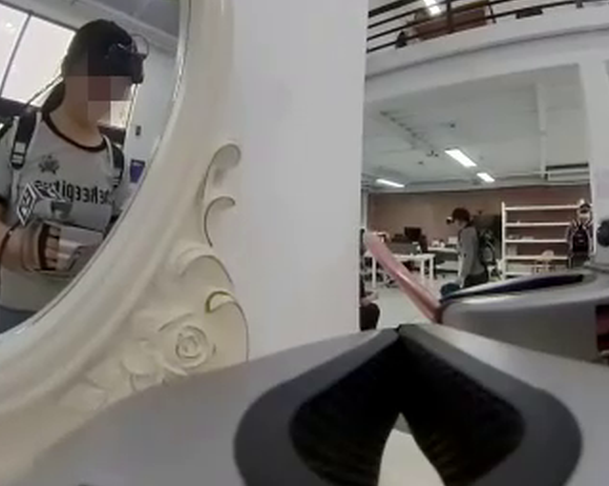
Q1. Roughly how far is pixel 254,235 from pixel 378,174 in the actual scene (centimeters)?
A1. 430.0 cm

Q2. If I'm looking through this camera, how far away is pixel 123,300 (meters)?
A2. 0.266 m

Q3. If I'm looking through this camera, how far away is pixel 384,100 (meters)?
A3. 2.565 m

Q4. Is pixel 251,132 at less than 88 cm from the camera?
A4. yes

